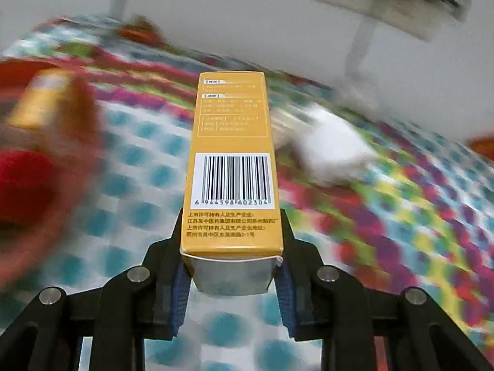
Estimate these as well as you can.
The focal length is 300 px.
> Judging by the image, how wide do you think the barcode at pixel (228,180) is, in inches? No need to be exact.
My estimate is 1 in.
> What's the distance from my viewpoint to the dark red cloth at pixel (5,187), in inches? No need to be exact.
Estimated at 6 in.
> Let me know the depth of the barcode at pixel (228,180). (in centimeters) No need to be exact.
Somewhere near 10 cm.
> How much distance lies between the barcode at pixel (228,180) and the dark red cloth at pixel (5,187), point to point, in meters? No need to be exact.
Straight line: 0.16 m.
